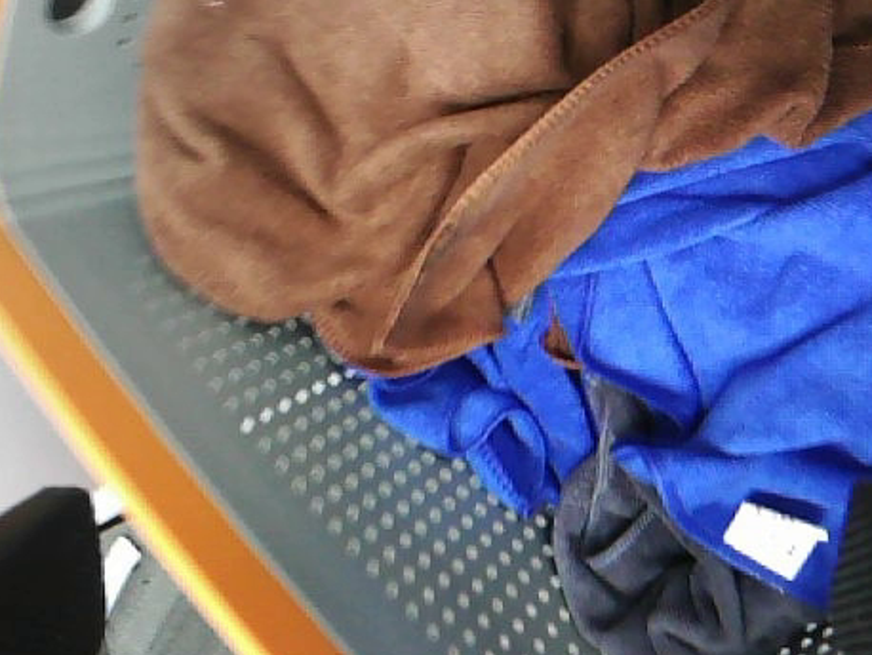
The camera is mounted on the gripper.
How far laterally do the gripper fingers have to travel to be aligned with the blue cloth @ (x=853, y=311)?
A. right 0.12 m B. left 0.12 m
A
What move in the plane perpendicular to the gripper's axis makes the tool tip face the towel @ (x=398, y=139) head-on?
A. right 0.02 m / up 0.01 m B. left 0.02 m / up 0.01 m
B
Do I correct left or right to get aligned with the basket @ (x=151, y=385)?
A. right B. left
B
Project the fingertip-to-towel @ (x=398, y=139) vector onto the approach axis: how long is it?
A. 0.48 m B. 0.24 m
B
